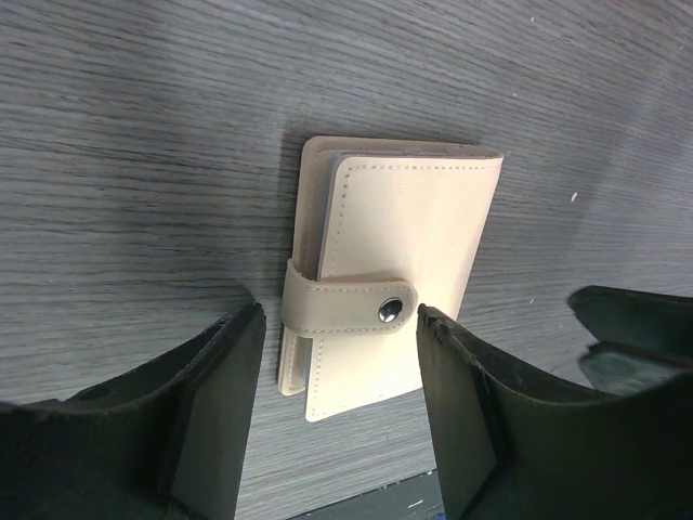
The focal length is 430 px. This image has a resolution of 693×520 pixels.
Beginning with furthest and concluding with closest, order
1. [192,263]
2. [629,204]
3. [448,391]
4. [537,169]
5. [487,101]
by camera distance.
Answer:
1. [629,204]
2. [537,169]
3. [487,101]
4. [192,263]
5. [448,391]

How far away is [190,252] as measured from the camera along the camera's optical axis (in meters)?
0.131

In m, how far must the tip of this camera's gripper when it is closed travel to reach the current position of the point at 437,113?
0.080

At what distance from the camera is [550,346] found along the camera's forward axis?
278 mm

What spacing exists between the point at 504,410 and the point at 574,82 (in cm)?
16.4

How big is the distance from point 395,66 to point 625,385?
12.9 centimetres

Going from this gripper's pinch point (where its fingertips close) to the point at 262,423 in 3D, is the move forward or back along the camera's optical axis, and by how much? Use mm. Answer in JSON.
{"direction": "forward", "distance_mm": 31}

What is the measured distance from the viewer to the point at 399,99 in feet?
0.466

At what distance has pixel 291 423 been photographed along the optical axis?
0.190 meters

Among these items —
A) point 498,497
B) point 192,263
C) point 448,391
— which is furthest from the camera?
point 192,263

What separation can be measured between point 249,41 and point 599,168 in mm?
186

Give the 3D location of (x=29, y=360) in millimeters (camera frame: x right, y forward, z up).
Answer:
(-92, 122, -28)

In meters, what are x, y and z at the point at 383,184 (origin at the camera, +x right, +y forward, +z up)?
(0.011, 0.129, 0.023)

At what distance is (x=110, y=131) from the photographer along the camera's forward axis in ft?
0.349

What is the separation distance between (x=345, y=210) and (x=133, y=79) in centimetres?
6.5

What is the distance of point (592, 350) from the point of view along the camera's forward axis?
0.144m

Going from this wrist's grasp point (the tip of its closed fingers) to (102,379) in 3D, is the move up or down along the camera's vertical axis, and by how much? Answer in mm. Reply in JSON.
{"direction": "down", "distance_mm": 20}

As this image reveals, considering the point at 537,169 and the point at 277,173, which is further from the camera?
the point at 537,169

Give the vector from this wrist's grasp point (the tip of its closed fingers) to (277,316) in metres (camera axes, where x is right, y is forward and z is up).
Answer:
(-0.023, 0.010, -0.002)

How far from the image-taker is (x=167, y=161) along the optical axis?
116 millimetres

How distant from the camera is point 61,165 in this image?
10.5 centimetres

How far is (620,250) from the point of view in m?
0.266

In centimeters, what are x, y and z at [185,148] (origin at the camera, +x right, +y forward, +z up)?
(-4.5, 11.7, 3.1)

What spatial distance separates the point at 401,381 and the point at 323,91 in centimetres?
11.9

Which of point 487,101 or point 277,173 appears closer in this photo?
point 277,173

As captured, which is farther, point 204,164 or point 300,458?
point 300,458
